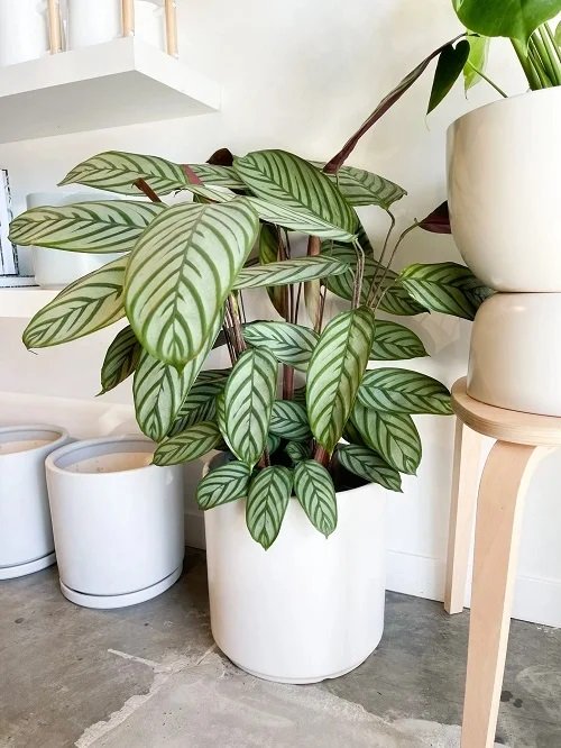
I need the width of the wooden stool leg at pixel x=493, y=585.
=> 5.1 cm
Estimate the physical length of the wooden stool leg at pixel x=493, y=585 from the picture.
=> 40.4 cm
Does the potted plant at pixel x=272, y=383 stretch wider than 34 cm?
=> yes
Which one is closer up, the white ceramic vase at pixel x=299, y=589 or the wooden stool leg at pixel x=493, y=585?
=> the wooden stool leg
